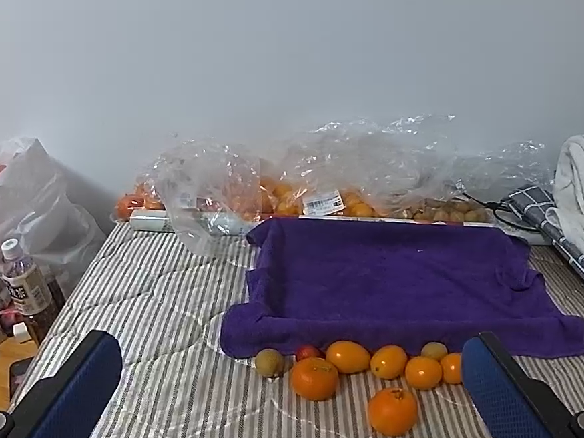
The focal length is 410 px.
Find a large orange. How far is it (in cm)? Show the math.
Location: (315, 378)
Opposite edges: (290, 378), (338, 378)
Apparent size = 338 - 290 = 48 px
Physical size ~ 4.1 cm
Depth = focal length * physical size / apparent size = 410 * 4.1 / 48 = 35.0 cm
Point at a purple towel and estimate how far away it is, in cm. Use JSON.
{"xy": [370, 282], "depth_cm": 48.5}
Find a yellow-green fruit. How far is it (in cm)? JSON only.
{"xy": [270, 364], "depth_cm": 35.5}
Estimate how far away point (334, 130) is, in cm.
64.2
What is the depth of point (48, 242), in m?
0.58
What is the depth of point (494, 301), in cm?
44.1
